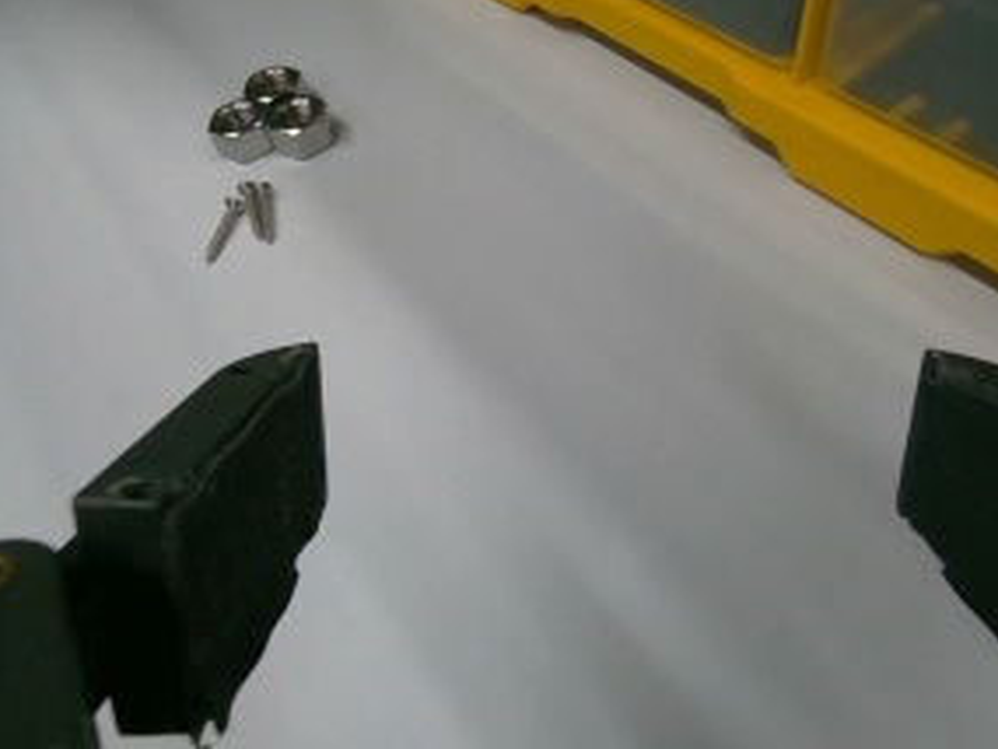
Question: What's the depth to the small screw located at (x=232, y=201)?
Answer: Around 25.7 cm.

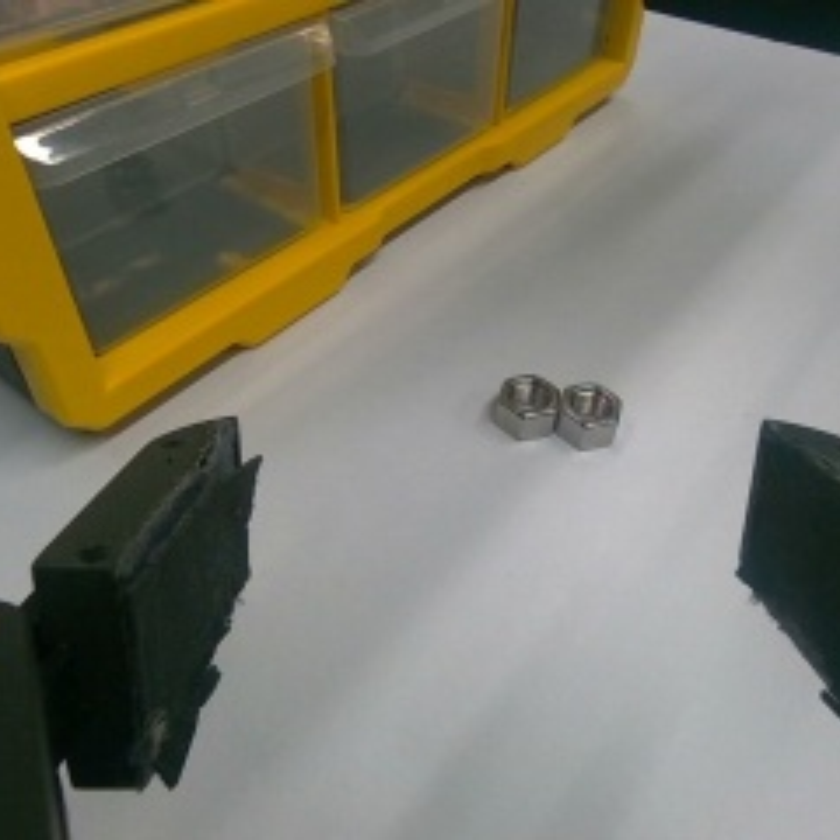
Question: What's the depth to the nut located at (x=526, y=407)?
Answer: Around 26.4 cm.

